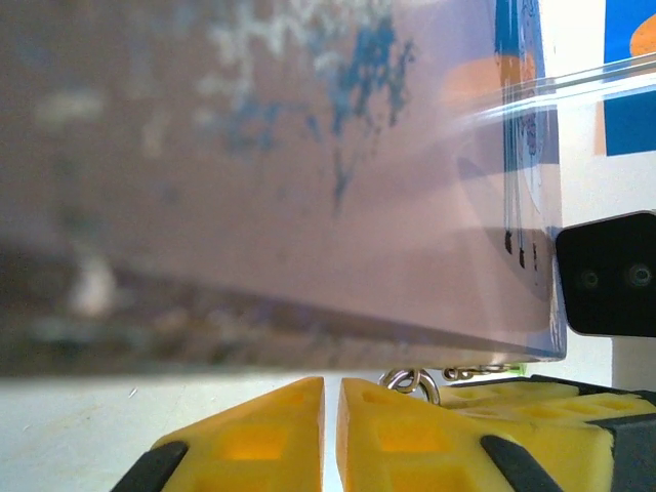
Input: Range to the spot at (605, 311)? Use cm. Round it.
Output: 14 centimetres.
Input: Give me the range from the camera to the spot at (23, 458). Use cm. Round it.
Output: 8 centimetres.
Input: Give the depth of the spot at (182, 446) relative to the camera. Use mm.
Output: 61 millimetres.
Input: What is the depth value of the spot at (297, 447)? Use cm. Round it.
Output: 6 centimetres.
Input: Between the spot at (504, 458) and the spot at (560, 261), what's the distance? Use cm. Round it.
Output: 12 centimetres.
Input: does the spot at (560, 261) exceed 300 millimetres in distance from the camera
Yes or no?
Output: No.
